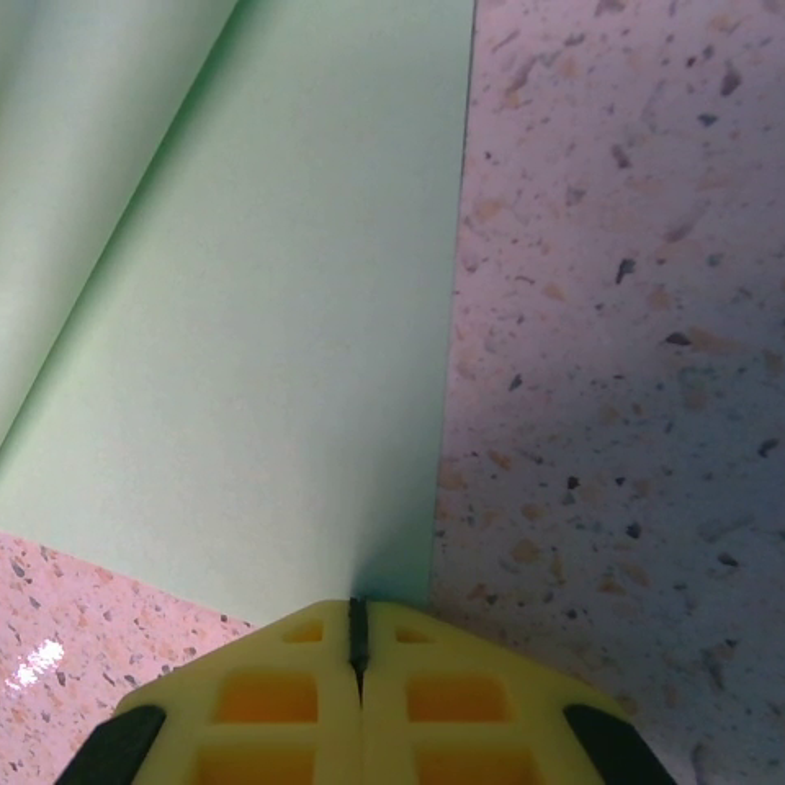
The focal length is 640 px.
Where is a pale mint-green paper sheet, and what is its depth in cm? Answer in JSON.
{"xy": [223, 437], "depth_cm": 9.6}
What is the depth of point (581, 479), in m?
0.074
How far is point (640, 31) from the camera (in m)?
0.061
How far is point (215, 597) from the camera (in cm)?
10.6
